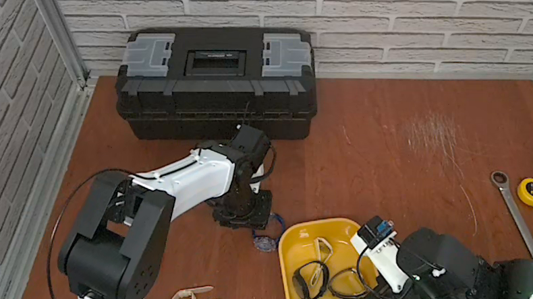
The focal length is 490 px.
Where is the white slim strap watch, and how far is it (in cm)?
(324, 250), 91.1 cm
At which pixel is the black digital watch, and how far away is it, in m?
(310, 279), 0.886 m
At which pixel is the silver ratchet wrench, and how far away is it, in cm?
(500, 178), 104.1 cm
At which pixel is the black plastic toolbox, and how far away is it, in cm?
(172, 83), 97.7 cm
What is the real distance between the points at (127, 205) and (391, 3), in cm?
78.9
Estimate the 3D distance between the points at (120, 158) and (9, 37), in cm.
32.4
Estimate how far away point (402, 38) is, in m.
1.190
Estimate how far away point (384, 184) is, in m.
1.040
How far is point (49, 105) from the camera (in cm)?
113.9
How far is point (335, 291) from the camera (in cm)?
88.1
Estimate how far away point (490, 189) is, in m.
1.032
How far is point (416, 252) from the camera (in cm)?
53.8
